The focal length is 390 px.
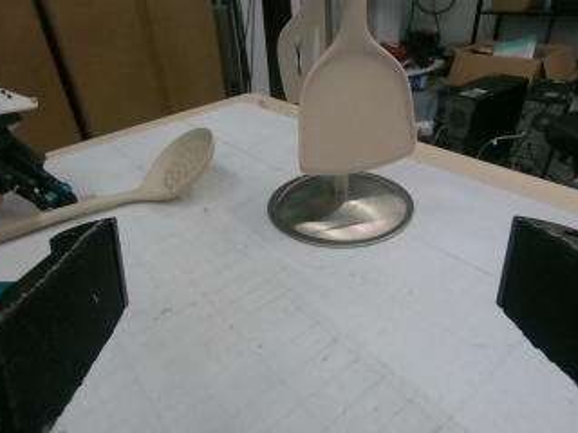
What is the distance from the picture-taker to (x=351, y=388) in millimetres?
238

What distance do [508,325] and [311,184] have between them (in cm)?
23.7

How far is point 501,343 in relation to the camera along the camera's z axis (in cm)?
25.8

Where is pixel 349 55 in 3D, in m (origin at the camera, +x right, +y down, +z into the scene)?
(0.044, -0.119, 0.291)

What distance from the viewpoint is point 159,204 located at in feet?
1.437

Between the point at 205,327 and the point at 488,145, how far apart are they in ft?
5.428

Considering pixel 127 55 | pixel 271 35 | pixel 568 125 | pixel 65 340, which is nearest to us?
pixel 65 340

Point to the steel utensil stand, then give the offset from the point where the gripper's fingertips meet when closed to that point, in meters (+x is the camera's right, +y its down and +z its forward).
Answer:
(342, 210), offset (0.049, -0.013, 0.279)

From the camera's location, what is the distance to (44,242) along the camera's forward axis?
389 millimetres

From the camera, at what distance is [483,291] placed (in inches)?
11.73

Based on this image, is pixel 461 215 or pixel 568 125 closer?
pixel 461 215

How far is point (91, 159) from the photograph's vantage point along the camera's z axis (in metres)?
0.562

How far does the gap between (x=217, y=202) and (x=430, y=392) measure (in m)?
0.284

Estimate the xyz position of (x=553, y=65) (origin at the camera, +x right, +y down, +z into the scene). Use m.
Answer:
(1.460, -0.836, 2.231)

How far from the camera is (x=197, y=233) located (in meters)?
0.385

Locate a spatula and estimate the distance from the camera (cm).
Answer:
(356, 100), 30.4 cm

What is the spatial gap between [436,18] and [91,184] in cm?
344.0

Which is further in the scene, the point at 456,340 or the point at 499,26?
the point at 499,26

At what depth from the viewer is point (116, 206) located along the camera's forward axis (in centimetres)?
44.2
